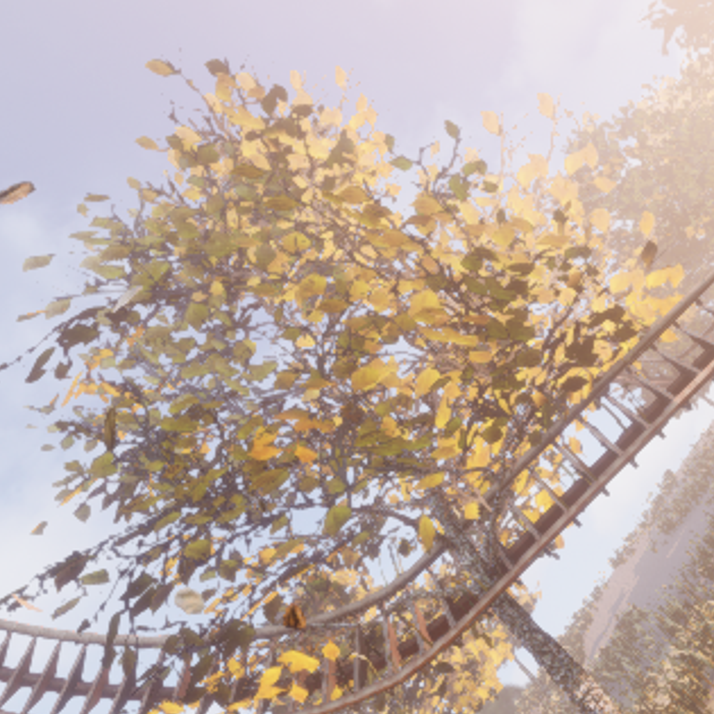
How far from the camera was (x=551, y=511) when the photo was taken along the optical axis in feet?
57.1

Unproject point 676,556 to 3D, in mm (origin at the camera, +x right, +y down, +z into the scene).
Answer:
(20617, 12520, 45325)

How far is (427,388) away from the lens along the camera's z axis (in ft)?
48.0

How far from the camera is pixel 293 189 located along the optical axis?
67.7ft

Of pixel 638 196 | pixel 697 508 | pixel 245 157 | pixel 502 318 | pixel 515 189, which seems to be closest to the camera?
pixel 502 318

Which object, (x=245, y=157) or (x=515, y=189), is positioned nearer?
(x=515, y=189)

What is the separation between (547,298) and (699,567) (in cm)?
2709

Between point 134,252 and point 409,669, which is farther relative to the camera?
point 134,252

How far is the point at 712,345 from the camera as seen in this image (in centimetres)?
1692

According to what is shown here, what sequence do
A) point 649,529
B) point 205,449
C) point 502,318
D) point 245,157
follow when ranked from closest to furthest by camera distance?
point 502,318 → point 245,157 → point 205,449 → point 649,529

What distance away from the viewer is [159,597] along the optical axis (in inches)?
587

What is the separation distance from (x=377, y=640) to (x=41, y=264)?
12.7 m

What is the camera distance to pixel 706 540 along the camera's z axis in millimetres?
35629

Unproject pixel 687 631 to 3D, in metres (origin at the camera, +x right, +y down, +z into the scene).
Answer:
(13.70, 11.06, 29.32)

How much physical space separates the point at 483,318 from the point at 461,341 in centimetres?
127

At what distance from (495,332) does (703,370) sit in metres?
5.49

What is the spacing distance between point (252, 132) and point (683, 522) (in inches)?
1763

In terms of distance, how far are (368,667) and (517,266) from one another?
415 inches

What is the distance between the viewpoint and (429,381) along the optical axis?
1459cm

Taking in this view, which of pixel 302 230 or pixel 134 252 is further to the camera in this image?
pixel 302 230

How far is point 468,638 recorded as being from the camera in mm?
35429

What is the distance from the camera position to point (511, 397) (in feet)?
50.2

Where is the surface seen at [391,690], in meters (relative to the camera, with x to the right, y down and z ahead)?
(0.96, 7.37, 17.41)
